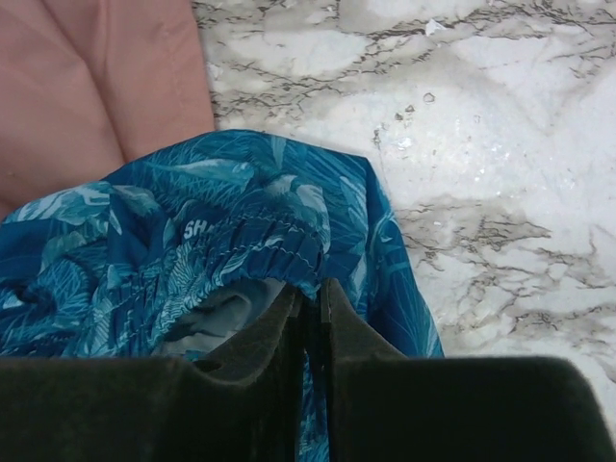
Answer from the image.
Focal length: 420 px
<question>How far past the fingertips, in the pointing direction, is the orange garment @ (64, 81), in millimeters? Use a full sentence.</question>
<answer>Along the gripper's pointing direction, the orange garment @ (64, 81) lies ahead of the fingertips by 111 millimeters.</answer>
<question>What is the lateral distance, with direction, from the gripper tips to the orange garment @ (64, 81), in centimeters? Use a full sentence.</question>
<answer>Compared with the fingertips, the orange garment @ (64, 81) sits off to the side by 12.9 centimeters to the left.</answer>
